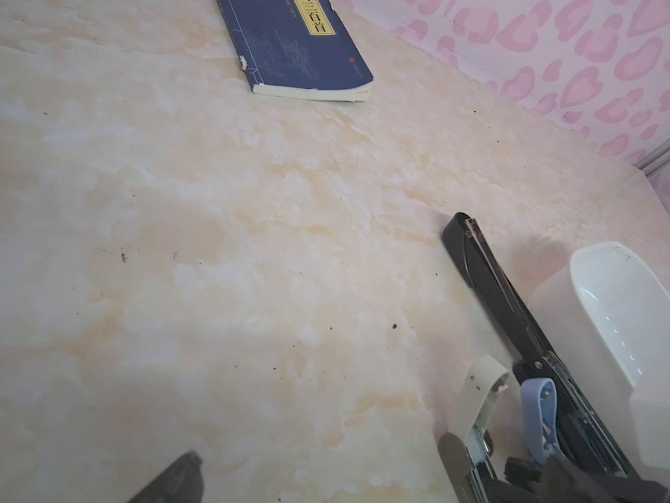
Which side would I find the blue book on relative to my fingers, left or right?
left

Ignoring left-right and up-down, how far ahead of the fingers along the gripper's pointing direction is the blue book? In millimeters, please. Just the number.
349

